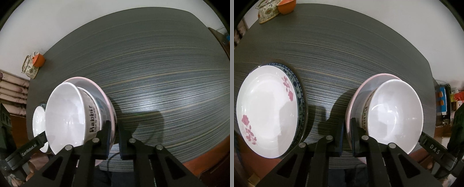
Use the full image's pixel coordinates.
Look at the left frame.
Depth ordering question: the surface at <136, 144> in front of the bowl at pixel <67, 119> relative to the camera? Yes
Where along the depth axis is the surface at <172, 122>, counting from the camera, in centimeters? 13.3 cm
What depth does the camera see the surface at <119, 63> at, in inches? 7.7 in
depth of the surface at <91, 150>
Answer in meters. 0.062 m
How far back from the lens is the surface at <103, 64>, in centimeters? 20.9 cm
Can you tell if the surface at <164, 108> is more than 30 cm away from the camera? No
